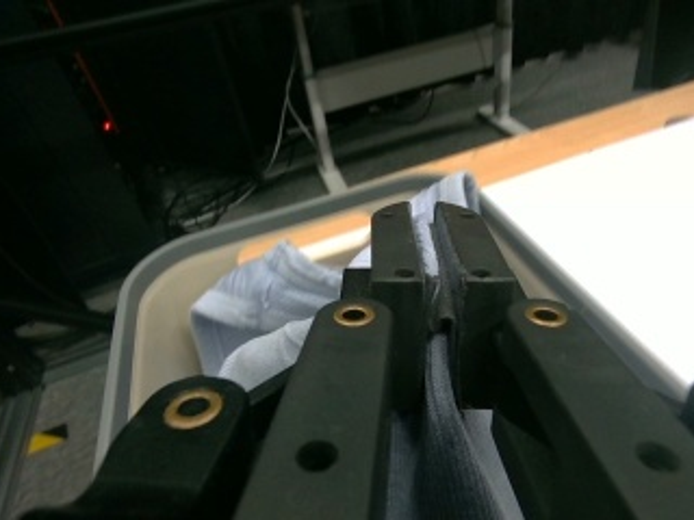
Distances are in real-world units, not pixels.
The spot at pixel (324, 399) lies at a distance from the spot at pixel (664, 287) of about 12 inches.
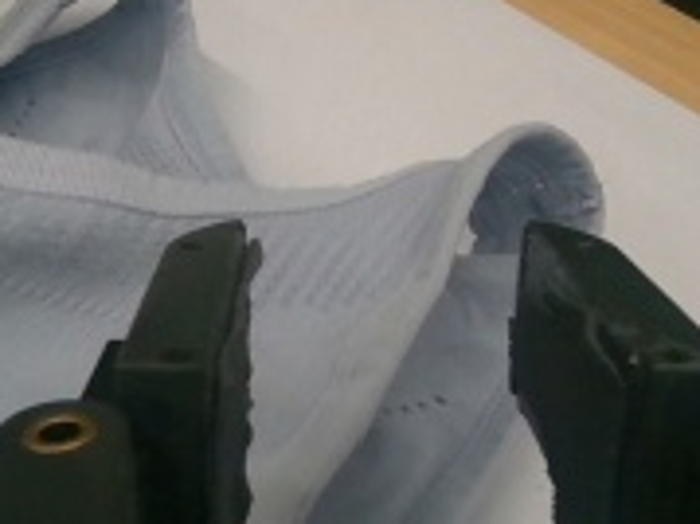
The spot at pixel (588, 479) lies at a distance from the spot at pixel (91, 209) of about 5 inches.
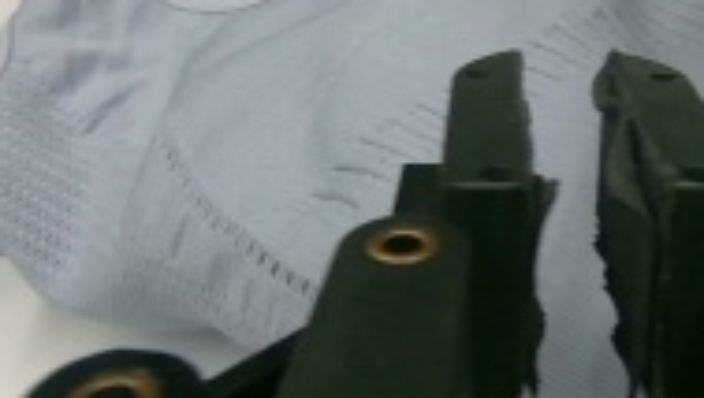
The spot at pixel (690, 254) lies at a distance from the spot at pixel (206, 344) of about 6 inches.
